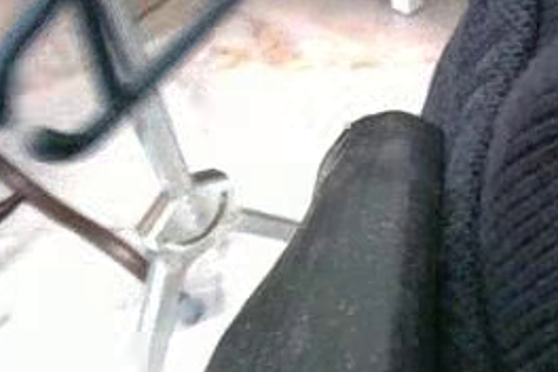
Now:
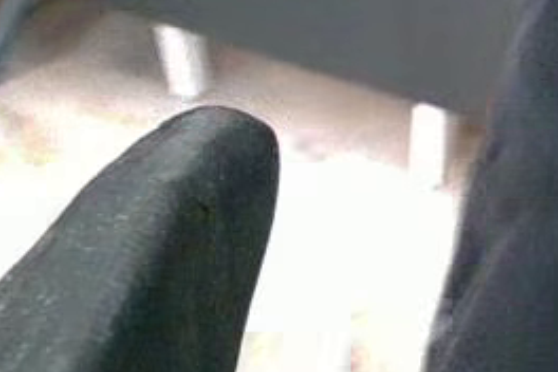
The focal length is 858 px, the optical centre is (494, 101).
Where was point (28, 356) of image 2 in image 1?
on the gripper
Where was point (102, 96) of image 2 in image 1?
[330, 9]
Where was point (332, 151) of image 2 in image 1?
hidden
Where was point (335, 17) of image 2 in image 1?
out of view
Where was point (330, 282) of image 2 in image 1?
hidden
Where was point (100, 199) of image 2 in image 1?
on the gripper
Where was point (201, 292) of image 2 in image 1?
on the gripper
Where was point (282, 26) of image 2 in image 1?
out of view
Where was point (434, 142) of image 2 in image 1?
out of view
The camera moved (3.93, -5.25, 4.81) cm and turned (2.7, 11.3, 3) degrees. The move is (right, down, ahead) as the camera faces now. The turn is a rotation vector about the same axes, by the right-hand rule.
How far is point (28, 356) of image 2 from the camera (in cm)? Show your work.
In image 1: it moves with the camera, so can't triangulate
Depth ≈ 5.8 cm
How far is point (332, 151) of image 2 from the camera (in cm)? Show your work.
In image 1: hidden, so can't triangulate
Depth ≈ 107.8 cm
